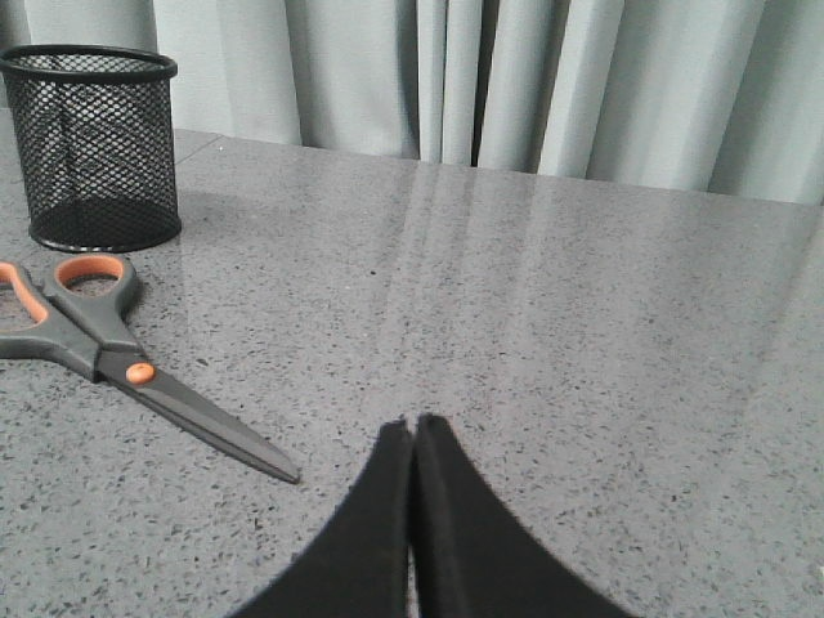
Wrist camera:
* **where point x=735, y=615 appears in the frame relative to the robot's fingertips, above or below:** Below.
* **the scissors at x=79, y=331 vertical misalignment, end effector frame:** Down 1.4 inches.
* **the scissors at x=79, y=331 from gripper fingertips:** 8.0 inches.
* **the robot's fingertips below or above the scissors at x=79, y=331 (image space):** Below.
